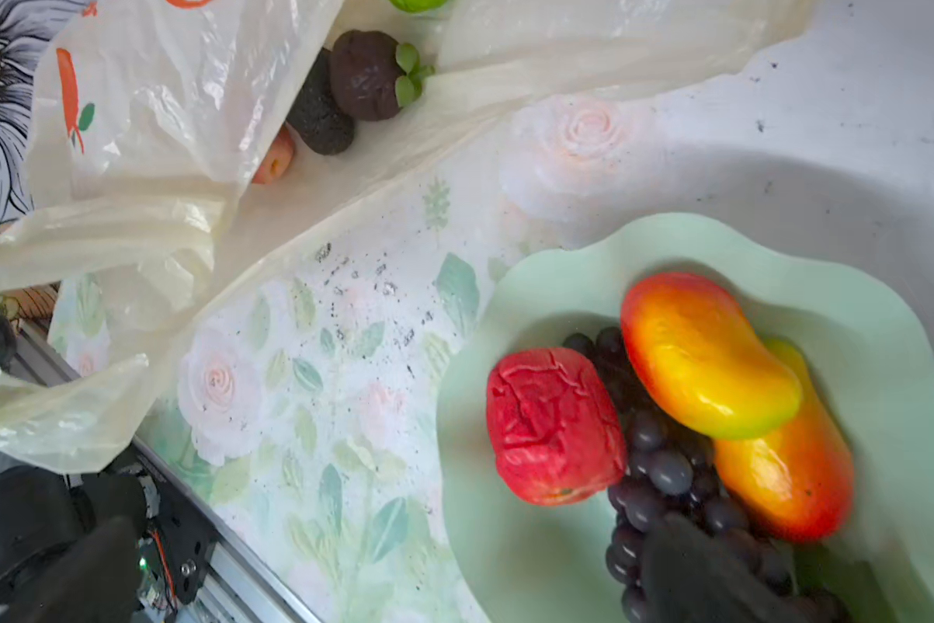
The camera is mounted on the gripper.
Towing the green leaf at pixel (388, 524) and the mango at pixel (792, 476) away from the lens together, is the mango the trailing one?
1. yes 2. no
1.
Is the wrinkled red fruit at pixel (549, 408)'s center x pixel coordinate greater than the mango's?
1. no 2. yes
1.
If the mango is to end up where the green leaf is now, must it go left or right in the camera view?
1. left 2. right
1.
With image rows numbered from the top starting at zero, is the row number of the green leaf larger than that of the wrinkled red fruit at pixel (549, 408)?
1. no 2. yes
2.
